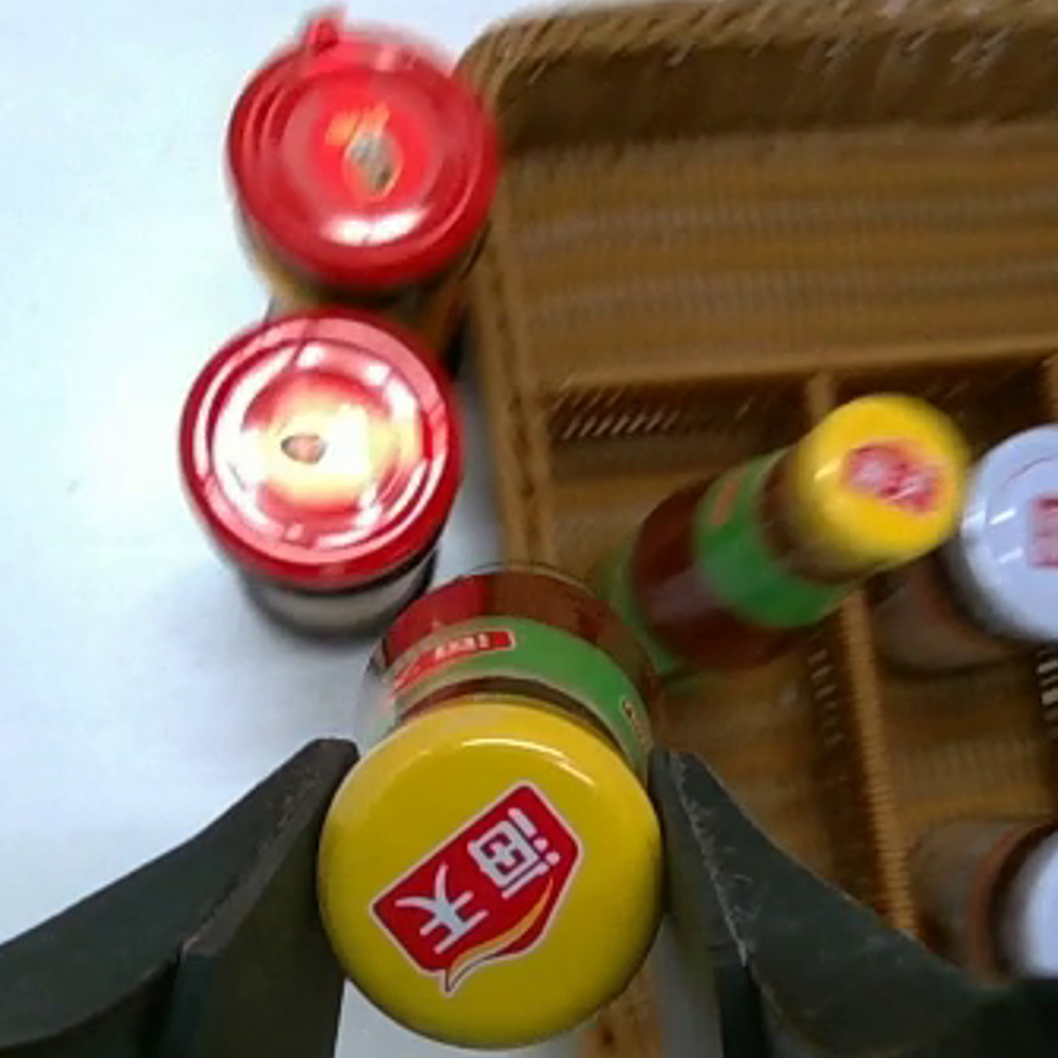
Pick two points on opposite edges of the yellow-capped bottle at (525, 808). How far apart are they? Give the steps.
Physical size ≈ 3.0 cm
Opposite edges: (330, 808), (652, 808)
Size in pixels = 652 - 330 = 322 px
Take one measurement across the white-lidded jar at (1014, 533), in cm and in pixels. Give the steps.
Physical size ≈ 5.6 cm
Opposite edges: (995, 449), (1039, 643)
Size in pixels = √((1039 - 995)² + (643 - 449)²) = 199 px
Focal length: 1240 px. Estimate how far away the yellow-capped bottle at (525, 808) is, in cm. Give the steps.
Depth = focal length · physical size / size in pixels = 1240 · 3.0 / 322 = 11.6 cm
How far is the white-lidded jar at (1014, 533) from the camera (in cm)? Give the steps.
Depth = focal length · physical size / size in pixels = 1240 · 5.6 / 199 = 34.9 cm
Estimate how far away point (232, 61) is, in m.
0.441
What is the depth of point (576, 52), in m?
0.397
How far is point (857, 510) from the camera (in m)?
0.237
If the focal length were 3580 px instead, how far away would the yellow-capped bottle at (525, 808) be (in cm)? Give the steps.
Depth = focal length · physical size / size in pixels = 3580 · 3.0 / 322 = 33.4 cm
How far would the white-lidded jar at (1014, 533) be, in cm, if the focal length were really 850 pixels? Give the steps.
Depth = focal length · physical size / size in pixels = 850 · 5.6 / 199 = 23.9 cm
